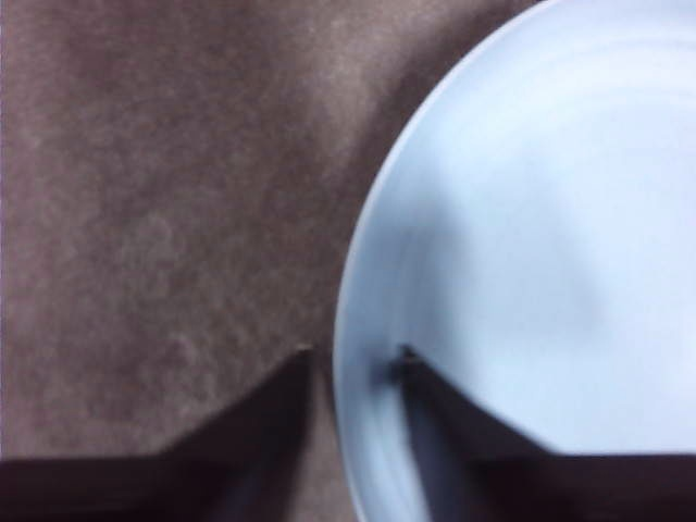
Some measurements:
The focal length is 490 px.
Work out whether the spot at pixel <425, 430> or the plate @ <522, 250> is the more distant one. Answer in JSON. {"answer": "plate @ <522, 250>"}
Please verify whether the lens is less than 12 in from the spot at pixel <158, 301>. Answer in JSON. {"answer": true}
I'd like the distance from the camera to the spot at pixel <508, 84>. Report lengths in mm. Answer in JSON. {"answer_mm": 139}
